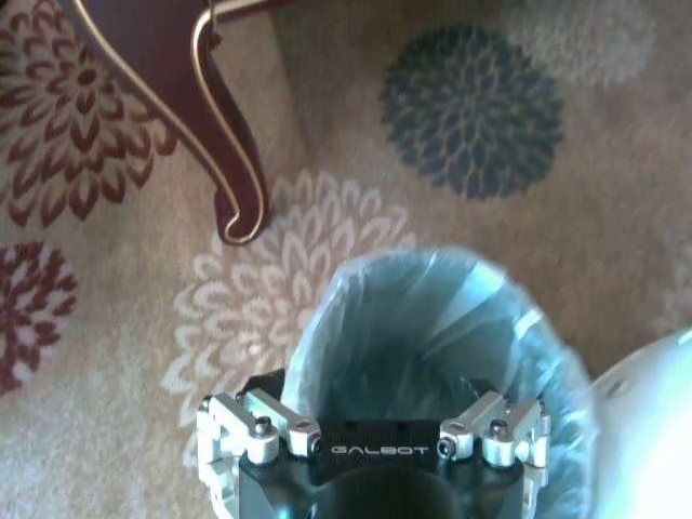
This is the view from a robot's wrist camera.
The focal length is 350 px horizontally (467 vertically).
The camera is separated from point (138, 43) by 14.0 in.
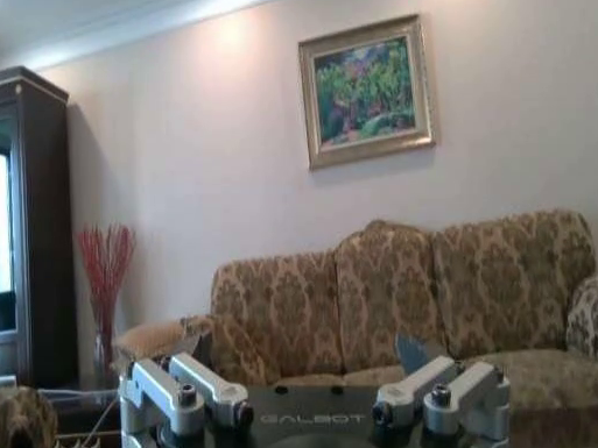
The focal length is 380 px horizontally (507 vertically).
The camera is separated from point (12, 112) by 90.9 in.
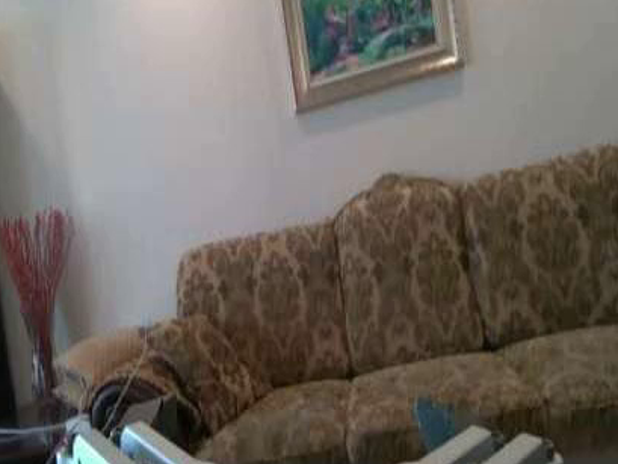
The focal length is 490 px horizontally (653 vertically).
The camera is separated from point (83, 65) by 98.4 in.
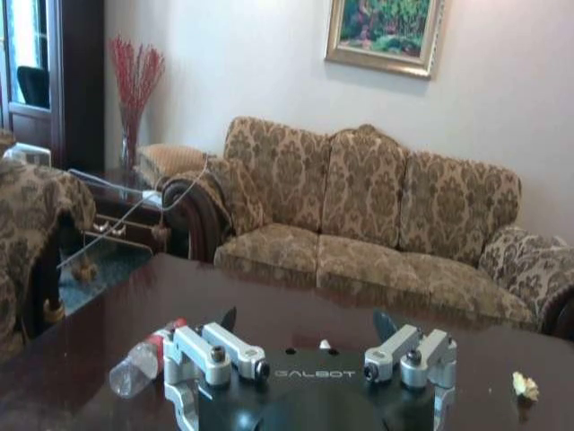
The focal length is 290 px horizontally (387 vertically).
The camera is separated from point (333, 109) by 87.1 in.
